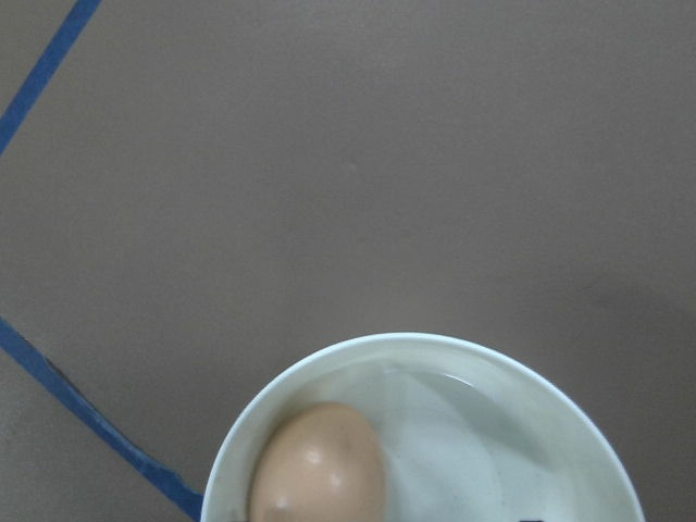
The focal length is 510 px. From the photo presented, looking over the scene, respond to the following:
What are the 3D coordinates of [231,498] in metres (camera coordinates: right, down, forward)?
(-0.035, 0.071, 0.152)

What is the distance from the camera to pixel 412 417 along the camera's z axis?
18.0cm

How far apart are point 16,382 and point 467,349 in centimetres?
18.4

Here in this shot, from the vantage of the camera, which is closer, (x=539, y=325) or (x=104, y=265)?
(x=539, y=325)

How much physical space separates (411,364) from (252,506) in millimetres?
69

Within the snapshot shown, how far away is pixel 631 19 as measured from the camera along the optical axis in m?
0.181

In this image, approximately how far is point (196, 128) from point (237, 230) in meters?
0.045

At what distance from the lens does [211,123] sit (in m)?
0.203

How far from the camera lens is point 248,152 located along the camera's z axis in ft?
0.657

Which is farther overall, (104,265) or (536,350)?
(104,265)

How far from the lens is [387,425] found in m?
0.180

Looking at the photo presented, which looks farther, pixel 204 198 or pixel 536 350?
pixel 204 198

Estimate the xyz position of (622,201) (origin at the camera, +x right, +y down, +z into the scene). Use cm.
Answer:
(9.6, -2.2, 17.8)

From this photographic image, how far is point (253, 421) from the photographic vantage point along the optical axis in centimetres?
15.4

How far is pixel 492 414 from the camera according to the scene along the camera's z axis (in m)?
0.176

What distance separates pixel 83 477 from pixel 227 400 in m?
0.070

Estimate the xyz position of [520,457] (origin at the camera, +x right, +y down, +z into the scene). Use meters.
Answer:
(0.059, 0.066, 0.173)

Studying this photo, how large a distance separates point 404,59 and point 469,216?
0.066 metres

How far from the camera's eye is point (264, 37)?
0.202m

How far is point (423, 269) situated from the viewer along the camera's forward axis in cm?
18.7

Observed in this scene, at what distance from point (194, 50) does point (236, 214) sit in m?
0.071
